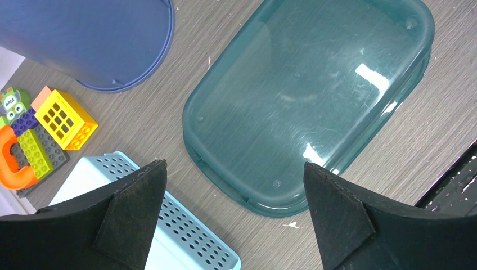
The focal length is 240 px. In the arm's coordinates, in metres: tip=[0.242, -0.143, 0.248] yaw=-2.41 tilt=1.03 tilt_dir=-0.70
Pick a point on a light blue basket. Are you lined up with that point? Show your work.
Light blue basket: pixel (188, 248)
Going straight down, the gripper lands at: (270, 168)
Error right in the image ≈ -0.103 m
Error up in the image ≈ -0.105 m
Image right, in the arm's axes = (cos(yaw), sin(yaw)) = (cos(-2.41), sin(-2.41)) = (-0.744, -0.668)
Image up, in the arm's axes = (-sin(yaw), cos(yaw)) = (0.668, -0.744)
Move = error right · image right + error up · image up = -0.103 · (-0.744, -0.668) + (-0.105) · (0.668, -0.744) = (0.006, 0.147) m
Goal = tip + move = (0.242, -0.143) + (0.006, 0.147) = (0.248, 0.004) m
Distance to move = √(0.006² + 0.147²) = 0.147 m
Lined up (within 0.02 m)? 0.147 ≥ 0.02, so no
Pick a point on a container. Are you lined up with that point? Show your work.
Container: pixel (312, 77)
Going straight down, the gripper lands at: (270, 168)
Error right in the image ≈ 0.067 m
Error up in the image ≈ 0.132 m
Image right, in the arm's axes = (cos(yaw), sin(yaw)) = (cos(-2.41), sin(-2.41)) = (-0.744, -0.668)
Image up, in the arm's axes = (-sin(yaw), cos(yaw)) = (0.668, -0.744)
Move = error right · image right + error up · image up = 0.067 · (-0.744, -0.668) + 0.132 · (0.668, -0.744) = (0.038, -0.143) m
Goal = tip + move = (0.242, -0.143) + (0.038, -0.143) = (0.280, -0.286) m
Distance to move = √(0.038² + (-0.143)²) = 0.148 m
Lined up (within 0.02 m)? 0.148 ≥ 0.02, so no
